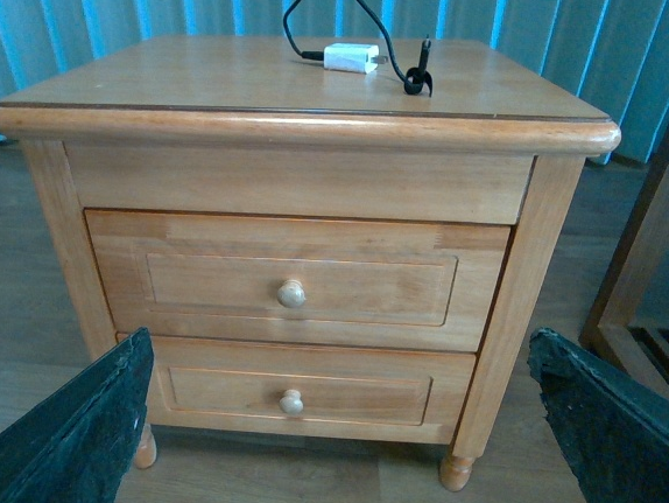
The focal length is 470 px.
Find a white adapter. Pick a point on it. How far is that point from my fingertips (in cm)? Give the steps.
Where the fingertips would meet: at (333, 339), depth ≈ 10.0 cm
White adapter: at (351, 58), depth ≈ 45.3 cm
Forward = object depth - fingertip depth = 45.3 - 10.0 = 35.3 cm
Right of the fingertips ≈ 4.6 cm
Down from the fingertips ≈ -19.5 cm
Total distance = √(forward² + right² + down²) = √(35.3² + 4.6² + (-19.5)²) = 40.6 cm
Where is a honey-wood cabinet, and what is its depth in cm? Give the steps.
Position in the image: (51, 195)
Edges: (29, 169), (542, 284)
Size in the image = √((542 - 29)² + (284 - 169)²) = 526 px
Actual size ≈ 45.4 cm
Depth = focal length · actual size / size in the image = 470 · 45.4 / 526 = 40.6 cm
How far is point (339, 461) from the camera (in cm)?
63.0
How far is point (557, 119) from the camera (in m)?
0.330
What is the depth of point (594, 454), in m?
0.082
